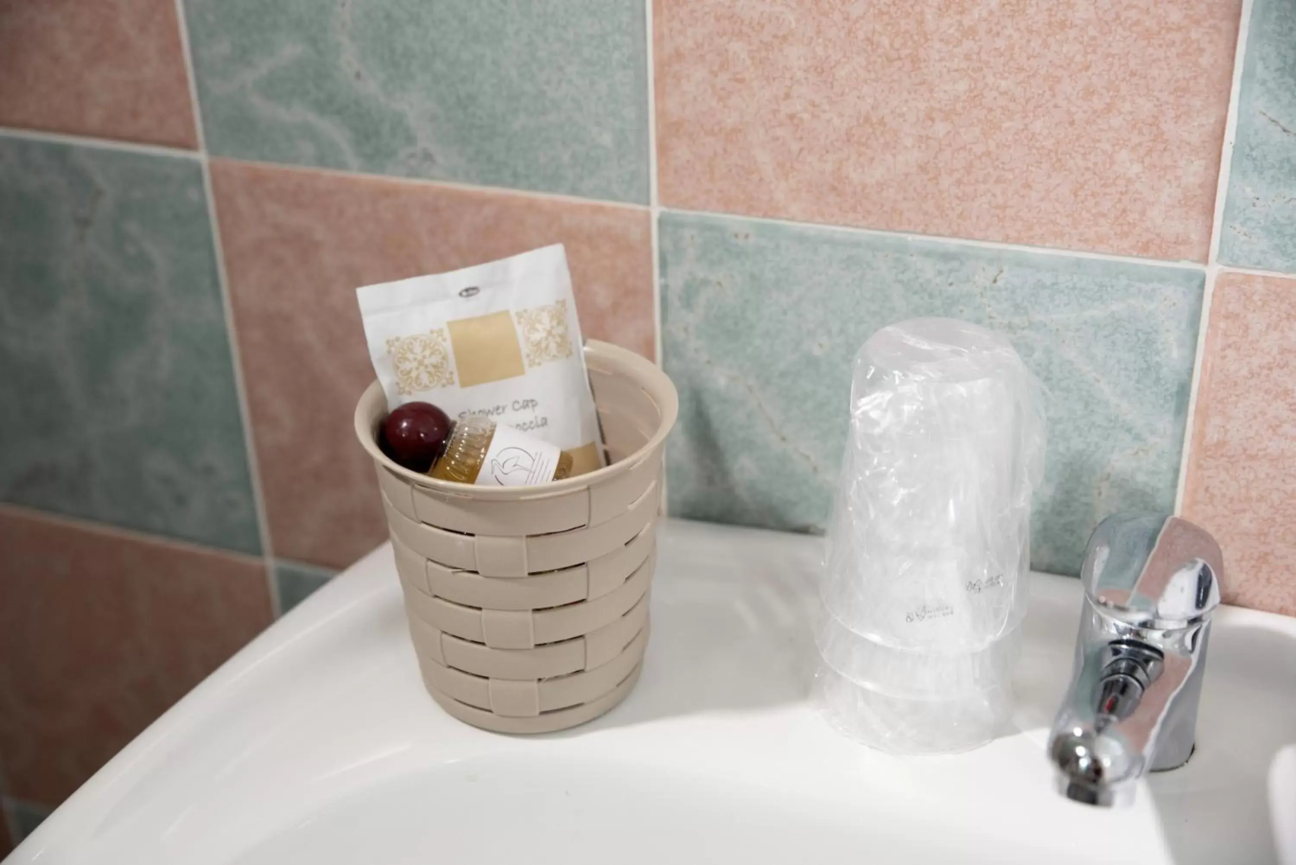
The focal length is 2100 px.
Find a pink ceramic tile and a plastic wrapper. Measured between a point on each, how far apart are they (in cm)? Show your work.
Pink ceramic tile: pixel (324, 327), depth ~ 85.4 cm
Plastic wrapper: pixel (931, 529), depth ~ 68.7 cm
Gap in the image plane ~ 23.6 cm
Depth gap = 85.4 - 68.7 = 16.7 cm
Straight-line distance = sqrt(gap in the image plane**2 + depth gap**2) = sqrt(23.6**2 + 16.7**2) = 28.9 cm
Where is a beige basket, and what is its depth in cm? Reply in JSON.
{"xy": [534, 567], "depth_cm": 69.4}
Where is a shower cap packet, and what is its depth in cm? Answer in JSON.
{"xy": [489, 348], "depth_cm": 74.5}
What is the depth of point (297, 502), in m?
0.91
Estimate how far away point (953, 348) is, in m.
0.70
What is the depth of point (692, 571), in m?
0.81
